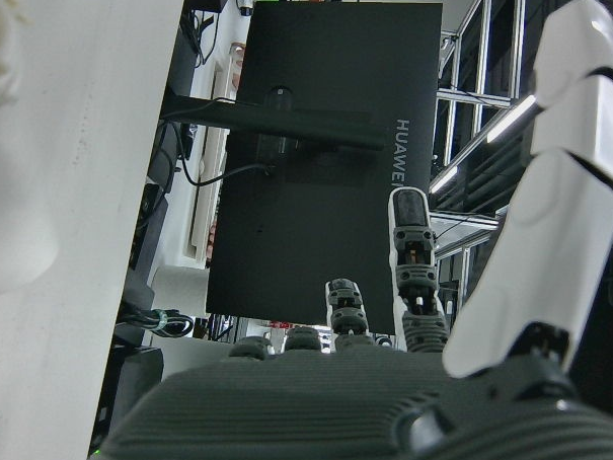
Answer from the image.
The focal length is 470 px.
Question: What is the direct line distance between the surface at column 329, row 243 and the surface at column 407, row 328 (mm)?
Answer: 493 millimetres

Question: Give the depth of the surface at column 117, row 182 relative to the camera. Measure in mm.
Answer: 416 millimetres

Question: What is the direct line distance between the surface at column 117, row 182 and the surface at column 48, row 137 (mm)?
Answer: 99 millimetres

Question: In three-dimensional space, how far apart are the surface at column 202, row 248 and the surface at column 585, row 417 (mm)?
Answer: 905 millimetres

Question: How far is the surface at column 569, row 12 from where the picture was taken (mm)?
Answer: 104 millimetres

